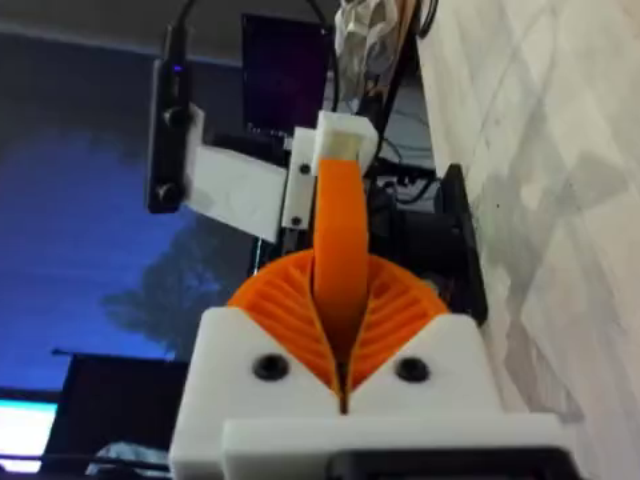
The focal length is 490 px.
**Question:** distance from camera to point (x=7, y=310)?
**Answer:** 2.17m.

**Question:** Farther one, point (x=70, y=159) or point (x=31, y=328)?
**Answer:** Point (x=70, y=159).

**Question:** need distance point (x=71, y=315) to point (x=70, y=159)
**Answer:** 0.84m.

**Question:** How far apart are point (x=7, y=310) and point (x=83, y=28) in real space, point to point?
**Answer:** 1.63m.

